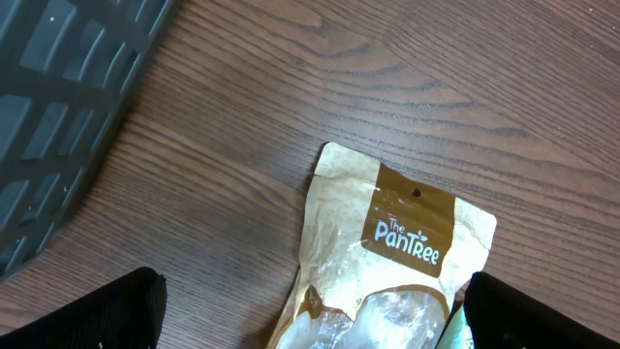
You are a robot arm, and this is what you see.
Prompt: Determine whether pixel (129, 283) or pixel (465, 149) is closer to the camera.
Response: pixel (129, 283)

Prompt: Could you estimate how far pixel (43, 127) is from the camera? Answer in millimeters. No need to be exact.
Response: about 136 mm

Prompt: How far from the camera would you say pixel (208, 61) is? Answer in millimeters. No need to be exact.
Response: about 223 mm

Prompt: Determine the distance from pixel (601, 290) to pixel (43, 127). Answer in millimeters. No need to be exact.
Response: about 409 mm

Prompt: Quick check: how far is pixel (465, 149) from pixel (129, 283)? Answer in millimeters. No need to be exact.
Response: about 241 mm

Prompt: Looking at this photo, what's the depth of pixel (395, 40)? Answer in millimeters. No need to be exact.
Response: about 234 mm

Prompt: Judging by depth only, is pixel (74, 71) nearer to the viewer than pixel (601, 290)?
Response: yes

Prompt: How far is pixel (74, 71) located from pixel (395, 40)? Answer in millimeters. No need to be exact.
Response: about 202 mm

